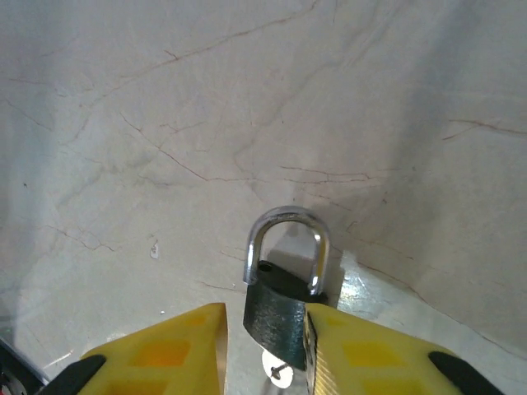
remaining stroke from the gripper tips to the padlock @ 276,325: 1 cm
